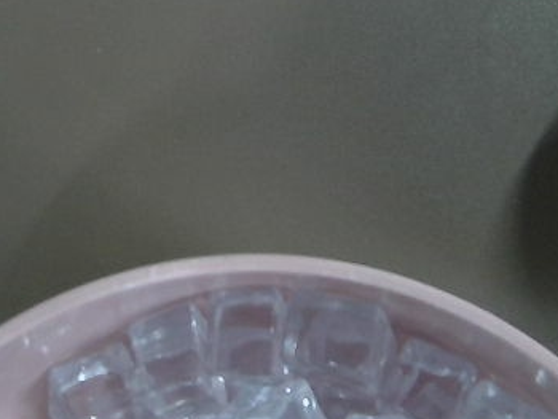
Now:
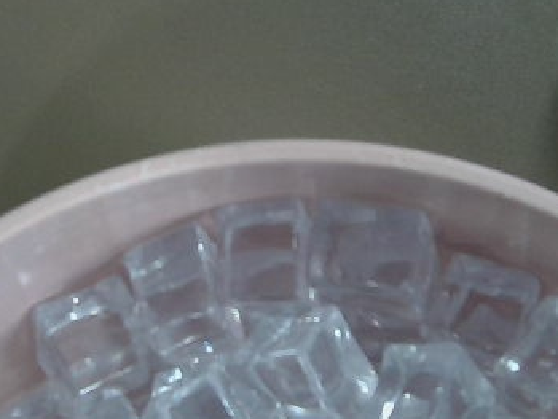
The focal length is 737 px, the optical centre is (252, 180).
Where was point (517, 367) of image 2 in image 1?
out of view
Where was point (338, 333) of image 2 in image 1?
[306, 403]
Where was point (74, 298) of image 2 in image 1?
[84, 361]
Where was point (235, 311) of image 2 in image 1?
[220, 379]
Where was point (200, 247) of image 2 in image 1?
[193, 323]
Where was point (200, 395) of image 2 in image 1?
out of view
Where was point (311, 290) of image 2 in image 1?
[285, 367]
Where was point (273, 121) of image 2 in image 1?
[263, 208]
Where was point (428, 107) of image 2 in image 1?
[397, 202]
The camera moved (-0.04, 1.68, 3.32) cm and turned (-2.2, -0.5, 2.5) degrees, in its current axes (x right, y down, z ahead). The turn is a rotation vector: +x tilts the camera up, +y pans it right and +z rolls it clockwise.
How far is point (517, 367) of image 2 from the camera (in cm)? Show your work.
Match in image 1: out of view, so can't triangulate
Depth ≈ 16.0 cm
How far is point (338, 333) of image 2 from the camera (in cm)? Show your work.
Match in image 1: (306, 403)
Lens distortion: small
With the camera's turn undone = (306, 403) rotated by (2.2, 0.5, -2.5) degrees = (321, 370)
Shift in y = 370 − 333 = 37 px
Pixels from centre = 370 − 180 = 190 px
Depth = (focal length × move down − pixels from centre × move ahead) / shift = (737 × 1.68 − 190 × 3.32) / 37 = (1238.16 − 630.8) / 37 = 607.36 / 37 = 16.4 cm
